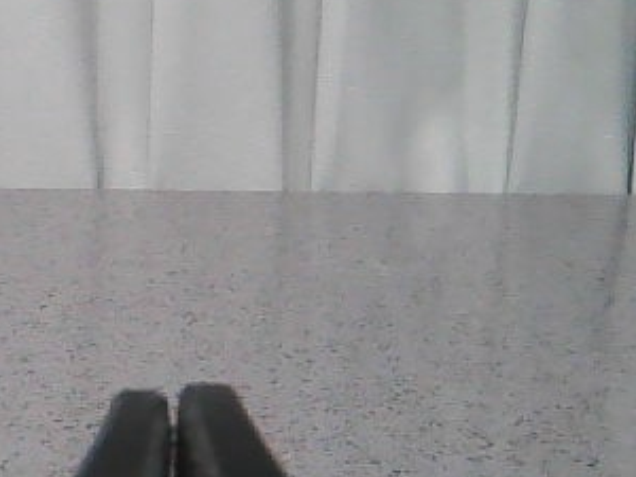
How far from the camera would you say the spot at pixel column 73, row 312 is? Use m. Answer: Somewhere near 0.54 metres.
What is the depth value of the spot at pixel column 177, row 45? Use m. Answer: 0.74 metres from the camera.
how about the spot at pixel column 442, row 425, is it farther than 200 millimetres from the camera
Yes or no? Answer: yes
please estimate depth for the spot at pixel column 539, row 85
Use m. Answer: Maybe 0.79 metres.
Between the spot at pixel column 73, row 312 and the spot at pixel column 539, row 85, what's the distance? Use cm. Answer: That's roughly 41 centimetres.
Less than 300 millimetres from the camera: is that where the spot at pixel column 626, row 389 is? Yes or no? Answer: no
